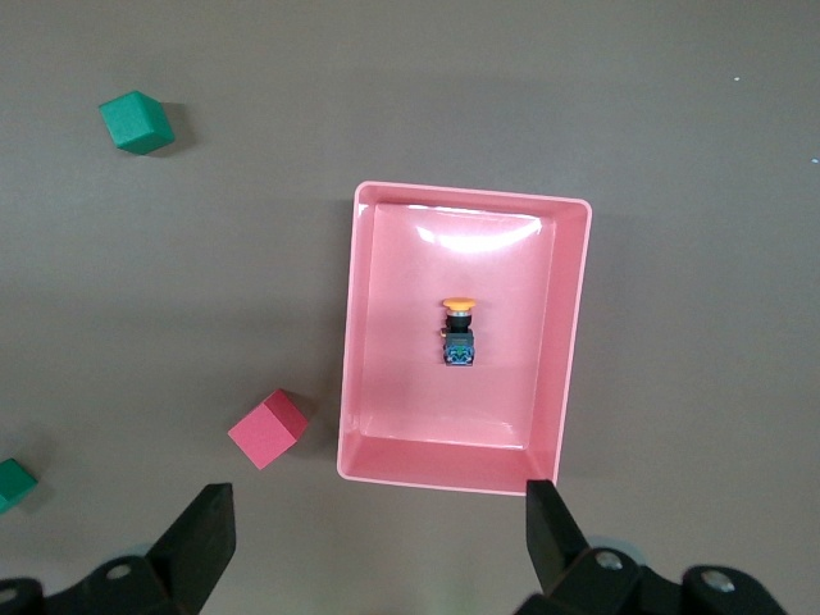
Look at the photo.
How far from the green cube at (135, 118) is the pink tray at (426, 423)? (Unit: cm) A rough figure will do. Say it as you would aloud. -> Forty-nine centimetres
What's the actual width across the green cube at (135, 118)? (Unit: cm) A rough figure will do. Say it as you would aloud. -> Six centimetres
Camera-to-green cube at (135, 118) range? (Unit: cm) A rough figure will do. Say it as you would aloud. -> Fifty-five centimetres
